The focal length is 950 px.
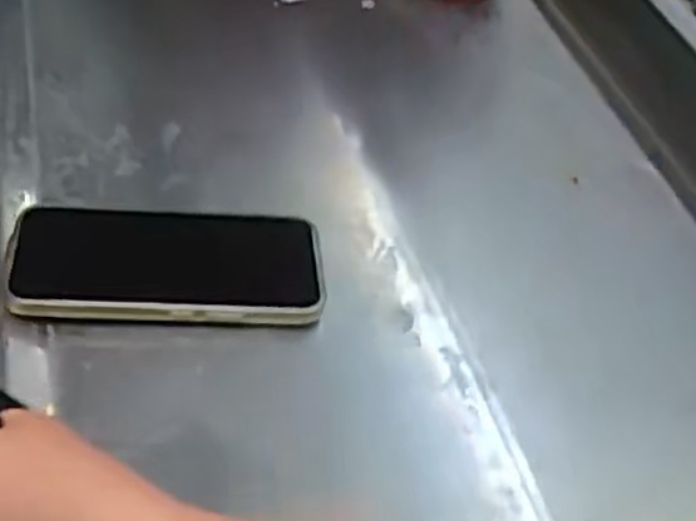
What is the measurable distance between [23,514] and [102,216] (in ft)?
0.80

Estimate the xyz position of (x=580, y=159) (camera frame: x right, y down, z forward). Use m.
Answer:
(0.152, -0.066, 0.635)

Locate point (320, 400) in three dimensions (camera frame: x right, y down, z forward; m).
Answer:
(-0.013, 0.067, 0.451)

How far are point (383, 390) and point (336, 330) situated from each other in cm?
4.0

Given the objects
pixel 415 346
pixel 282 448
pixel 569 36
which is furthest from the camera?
pixel 569 36

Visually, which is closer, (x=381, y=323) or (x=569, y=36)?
(x=381, y=323)

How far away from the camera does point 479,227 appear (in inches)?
26.85

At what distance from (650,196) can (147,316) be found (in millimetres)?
336

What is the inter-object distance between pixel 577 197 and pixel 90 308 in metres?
0.33

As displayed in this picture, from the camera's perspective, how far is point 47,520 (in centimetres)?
26.8

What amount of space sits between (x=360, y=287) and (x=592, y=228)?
0.21 m

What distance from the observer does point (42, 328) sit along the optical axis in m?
0.45

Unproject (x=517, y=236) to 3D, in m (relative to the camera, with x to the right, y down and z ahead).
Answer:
(0.117, -0.017, 0.666)

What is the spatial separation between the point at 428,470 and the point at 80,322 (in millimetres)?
178

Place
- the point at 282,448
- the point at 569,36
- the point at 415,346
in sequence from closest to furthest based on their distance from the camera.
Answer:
the point at 282,448 < the point at 415,346 < the point at 569,36

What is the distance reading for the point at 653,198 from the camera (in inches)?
24.10

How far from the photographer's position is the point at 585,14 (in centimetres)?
76.5

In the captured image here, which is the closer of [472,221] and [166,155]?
[166,155]

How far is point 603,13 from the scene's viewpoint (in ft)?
2.49

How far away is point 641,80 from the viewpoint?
2.228 feet

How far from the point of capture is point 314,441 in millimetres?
437

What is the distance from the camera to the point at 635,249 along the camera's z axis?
0.62 meters

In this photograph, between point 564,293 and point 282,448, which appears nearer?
point 282,448
